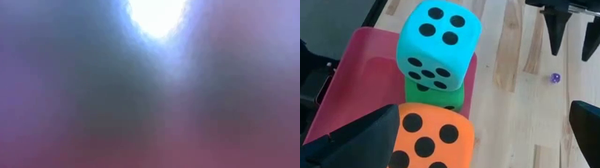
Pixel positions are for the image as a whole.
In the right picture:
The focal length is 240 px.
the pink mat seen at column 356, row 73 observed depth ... 38.0cm
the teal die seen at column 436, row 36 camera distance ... 24.8cm
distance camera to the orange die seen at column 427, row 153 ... 19.8cm
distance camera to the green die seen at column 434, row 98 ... 30.7cm
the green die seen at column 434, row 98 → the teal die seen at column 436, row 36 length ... 9.0cm
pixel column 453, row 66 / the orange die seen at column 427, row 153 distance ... 9.2cm
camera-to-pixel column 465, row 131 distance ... 21.1cm
